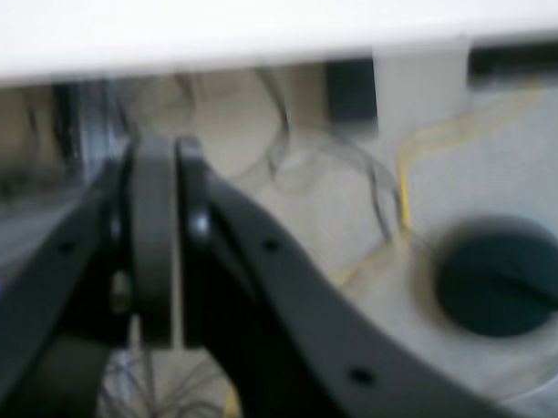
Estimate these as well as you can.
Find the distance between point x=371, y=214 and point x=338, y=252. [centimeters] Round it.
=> Approximately 9 centimetres
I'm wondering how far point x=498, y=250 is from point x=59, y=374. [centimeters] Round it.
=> Approximately 97 centimetres
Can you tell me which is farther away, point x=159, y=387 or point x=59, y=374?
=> Point x=159, y=387
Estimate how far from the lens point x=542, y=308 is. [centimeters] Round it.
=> Approximately 96 centimetres
